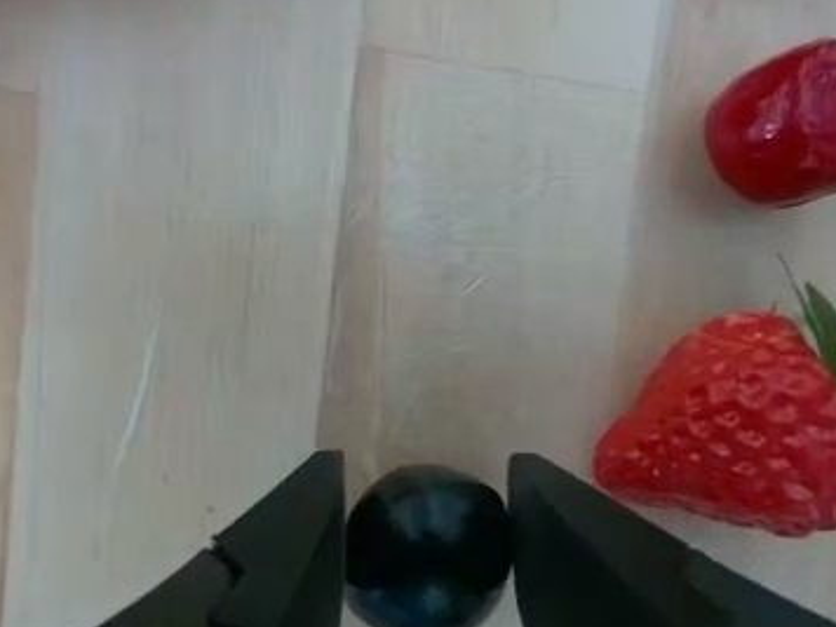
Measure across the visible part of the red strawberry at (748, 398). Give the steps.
Actual size ≈ 2.9 cm
Opposite edges: (721, 519), (768, 312)
Size in pixels = √((768 − 721)² + (519 − 312)²) = 212 px
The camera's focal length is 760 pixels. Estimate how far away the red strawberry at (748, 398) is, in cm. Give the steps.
Distance = focal length × actual size / size in pixels = 760 × 2.9 / 212 = 10.4 cm
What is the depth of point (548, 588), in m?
0.085
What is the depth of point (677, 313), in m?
0.122
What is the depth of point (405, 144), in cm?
11.3
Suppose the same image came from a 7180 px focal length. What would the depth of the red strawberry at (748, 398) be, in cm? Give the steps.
Distance = focal length × actual size / size in pixels = 7180 × 2.9 / 212 = 98.2 cm
